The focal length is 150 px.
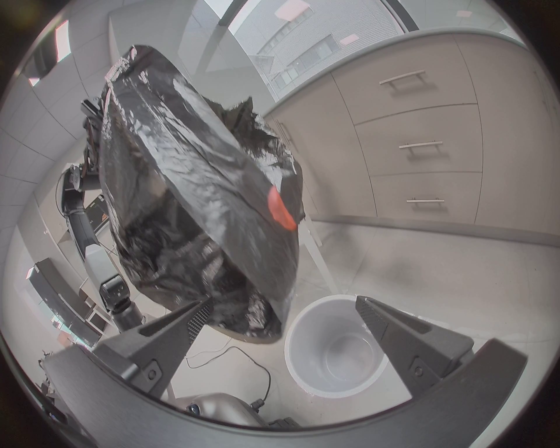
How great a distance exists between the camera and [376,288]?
1.697ft

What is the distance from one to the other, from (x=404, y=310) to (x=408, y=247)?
30.3cm

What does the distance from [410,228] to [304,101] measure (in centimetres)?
78.8

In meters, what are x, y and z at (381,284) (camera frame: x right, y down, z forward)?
(0.411, 0.245, 0.517)

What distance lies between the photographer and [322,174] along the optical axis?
2.438 ft

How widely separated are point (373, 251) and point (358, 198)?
0.882 feet

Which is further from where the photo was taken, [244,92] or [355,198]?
[244,92]

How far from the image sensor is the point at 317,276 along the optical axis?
72.0cm

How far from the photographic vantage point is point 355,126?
473 millimetres

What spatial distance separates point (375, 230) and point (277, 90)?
140.3cm

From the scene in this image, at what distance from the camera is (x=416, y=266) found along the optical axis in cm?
48.2

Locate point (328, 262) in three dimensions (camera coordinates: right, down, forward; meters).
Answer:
(0.255, 0.201, 0.758)

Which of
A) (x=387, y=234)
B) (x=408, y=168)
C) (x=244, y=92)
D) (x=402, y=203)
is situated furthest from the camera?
(x=244, y=92)

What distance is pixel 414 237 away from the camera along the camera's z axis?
57.9cm

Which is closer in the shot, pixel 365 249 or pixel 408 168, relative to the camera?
pixel 408 168

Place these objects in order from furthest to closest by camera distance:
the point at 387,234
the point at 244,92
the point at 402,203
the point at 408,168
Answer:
the point at 244,92
the point at 387,234
the point at 402,203
the point at 408,168

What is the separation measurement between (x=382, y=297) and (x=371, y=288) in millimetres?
61

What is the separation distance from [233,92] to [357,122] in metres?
1.026

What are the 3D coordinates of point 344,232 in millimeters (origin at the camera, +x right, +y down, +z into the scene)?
(395, 49, 876)

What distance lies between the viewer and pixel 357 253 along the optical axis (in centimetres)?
70.8

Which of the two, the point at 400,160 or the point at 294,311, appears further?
the point at 294,311

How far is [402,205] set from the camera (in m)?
0.542

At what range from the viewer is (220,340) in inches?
24.95
